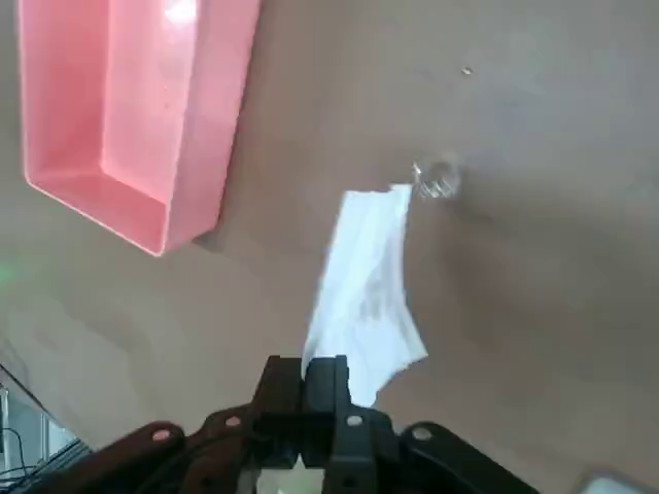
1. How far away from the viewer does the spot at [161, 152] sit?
0.535m
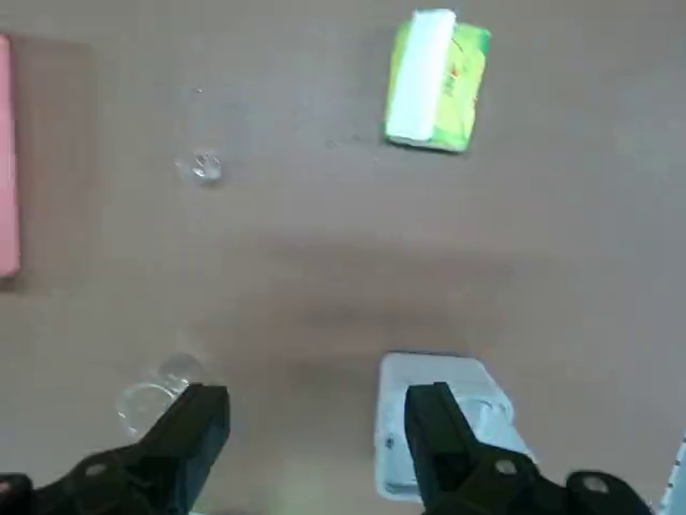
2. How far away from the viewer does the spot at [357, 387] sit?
0.599m
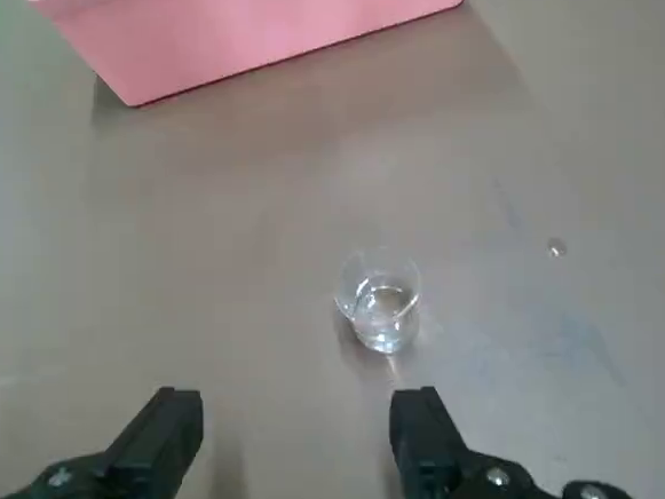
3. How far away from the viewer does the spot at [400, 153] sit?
0.295m
